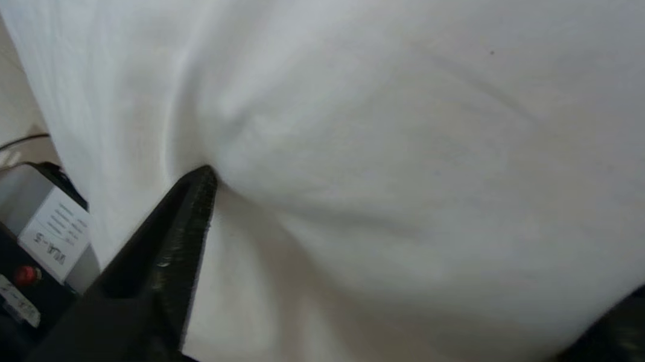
**Could you tell me how far apart the spot at [40, 306] and the spot at [10, 237] really are?
A: 0.429 meters
B: 0.178 meters
C: 0.277 meters
D: 0.115 meters**
D

**How much distance separates the camera from the spot at [23, 323]?
A: 0.337 meters
B: 0.566 meters
C: 0.950 meters**
B

**What's the length of the vector from the spot at [49, 190] to the spot at [23, 323]?
A: 0.197 meters
B: 0.413 meters**
A

**In this image, is the spot at [49, 190] over 0.44 meters away from the camera?
A: Yes
B: No**
A

